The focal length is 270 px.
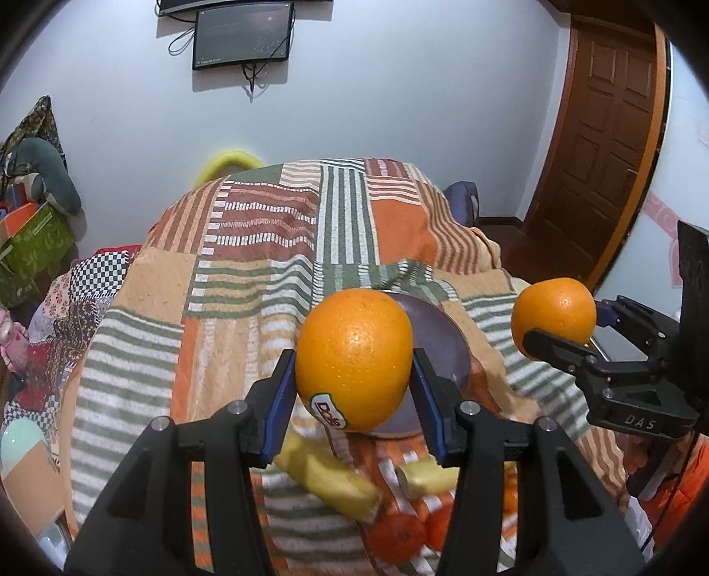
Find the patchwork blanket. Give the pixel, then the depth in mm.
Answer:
(266, 266), 385 mm

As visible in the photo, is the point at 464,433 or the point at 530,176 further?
the point at 530,176

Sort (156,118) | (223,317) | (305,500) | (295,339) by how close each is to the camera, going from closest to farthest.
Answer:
(305,500)
(295,339)
(223,317)
(156,118)

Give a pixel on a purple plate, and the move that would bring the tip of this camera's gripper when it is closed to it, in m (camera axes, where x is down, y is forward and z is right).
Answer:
[438,336], offset (0.028, 0.190, 0.103)

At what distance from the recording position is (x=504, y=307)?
0.379 meters

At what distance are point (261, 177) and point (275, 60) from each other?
0.759 metres

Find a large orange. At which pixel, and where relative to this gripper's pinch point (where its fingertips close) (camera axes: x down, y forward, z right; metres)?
(354,359), offset (-0.009, -0.038, 0.000)

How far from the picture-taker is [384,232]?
0.480 meters

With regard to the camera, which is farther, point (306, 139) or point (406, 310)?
point (306, 139)

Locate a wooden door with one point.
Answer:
(607, 146)

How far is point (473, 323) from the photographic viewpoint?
1.146 ft

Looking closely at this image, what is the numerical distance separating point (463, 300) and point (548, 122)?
2098 millimetres

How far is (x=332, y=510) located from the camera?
6.73 inches

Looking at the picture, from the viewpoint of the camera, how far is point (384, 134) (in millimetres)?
1225

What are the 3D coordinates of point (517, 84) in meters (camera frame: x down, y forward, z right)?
(-1.319, 1.169, 1.062)

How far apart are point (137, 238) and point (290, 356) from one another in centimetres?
148.1

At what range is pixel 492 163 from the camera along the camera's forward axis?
156.2 centimetres

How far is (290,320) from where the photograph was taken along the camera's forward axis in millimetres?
309

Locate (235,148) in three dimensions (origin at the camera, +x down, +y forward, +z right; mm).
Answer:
(-614, 1023, -538)

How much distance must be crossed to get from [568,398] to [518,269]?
1.607 m

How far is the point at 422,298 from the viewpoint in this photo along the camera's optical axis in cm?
38.3
